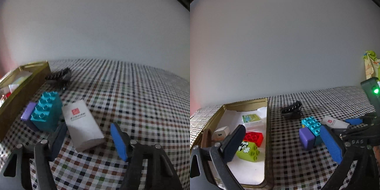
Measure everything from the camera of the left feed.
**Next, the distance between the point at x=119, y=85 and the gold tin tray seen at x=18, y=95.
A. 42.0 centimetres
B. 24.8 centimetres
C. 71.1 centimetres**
B.

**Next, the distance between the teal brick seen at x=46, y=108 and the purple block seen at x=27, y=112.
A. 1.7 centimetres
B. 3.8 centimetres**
B.

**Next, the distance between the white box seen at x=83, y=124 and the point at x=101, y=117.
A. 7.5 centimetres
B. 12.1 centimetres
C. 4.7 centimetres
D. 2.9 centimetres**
C.

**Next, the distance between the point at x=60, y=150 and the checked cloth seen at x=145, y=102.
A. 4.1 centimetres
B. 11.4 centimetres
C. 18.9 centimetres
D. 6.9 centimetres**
C.

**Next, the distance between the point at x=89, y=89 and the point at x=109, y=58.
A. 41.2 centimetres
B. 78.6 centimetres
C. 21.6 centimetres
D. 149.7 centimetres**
C.

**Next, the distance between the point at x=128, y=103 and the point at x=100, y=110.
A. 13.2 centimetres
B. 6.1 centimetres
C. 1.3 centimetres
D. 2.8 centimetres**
B.

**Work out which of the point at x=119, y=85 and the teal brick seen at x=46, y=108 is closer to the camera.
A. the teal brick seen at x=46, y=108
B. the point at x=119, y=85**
A.

